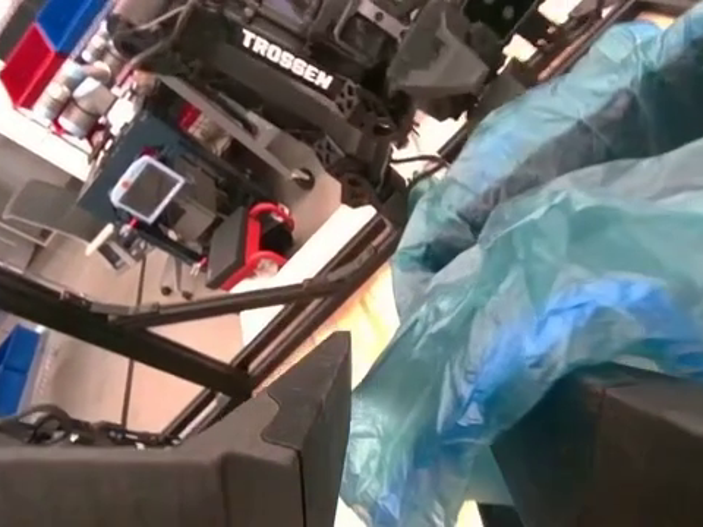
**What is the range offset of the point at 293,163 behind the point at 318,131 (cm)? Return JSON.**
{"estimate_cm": 210}

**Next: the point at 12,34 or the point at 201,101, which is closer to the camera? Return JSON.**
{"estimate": "point at 201,101"}

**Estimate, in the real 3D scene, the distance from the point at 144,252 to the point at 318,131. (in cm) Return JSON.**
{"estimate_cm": 271}

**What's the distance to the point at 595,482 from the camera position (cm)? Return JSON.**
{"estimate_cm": 6}

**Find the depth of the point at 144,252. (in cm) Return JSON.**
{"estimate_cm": 292}

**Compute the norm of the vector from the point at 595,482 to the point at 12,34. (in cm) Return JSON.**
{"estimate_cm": 476}

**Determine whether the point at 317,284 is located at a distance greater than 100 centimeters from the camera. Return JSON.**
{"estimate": false}

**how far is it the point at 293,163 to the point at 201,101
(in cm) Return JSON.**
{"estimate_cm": 57}

